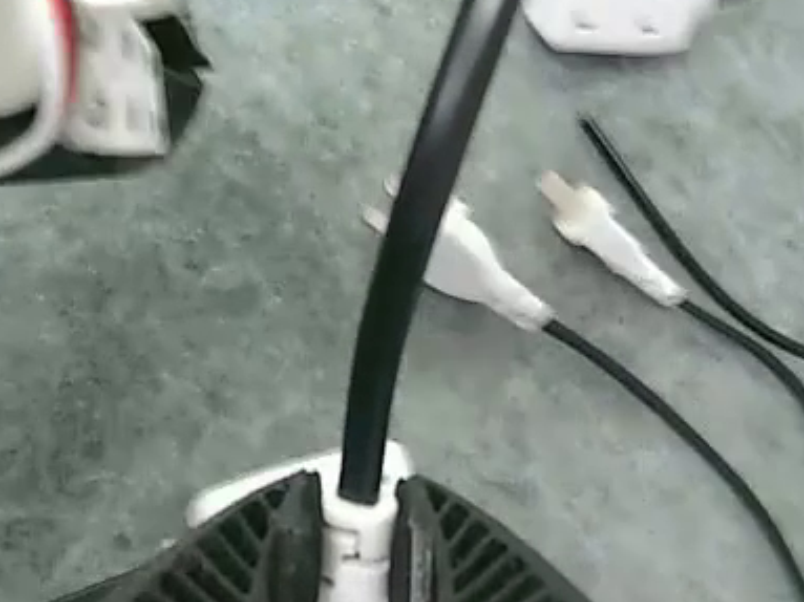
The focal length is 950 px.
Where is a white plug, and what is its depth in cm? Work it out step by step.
Location: (586, 223)
Edge pixels: (544, 178), (670, 304)
Size in the image = sqrt((670 - 544)^2 + (304 - 178)^2) = 178 px
Actual size ≈ 5.0 cm
Depth = focal length * actual size / size in the image = 950 * 5.0 / 178 = 26.7 cm
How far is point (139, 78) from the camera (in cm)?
14.6
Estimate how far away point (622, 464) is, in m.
0.261
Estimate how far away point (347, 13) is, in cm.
26.5
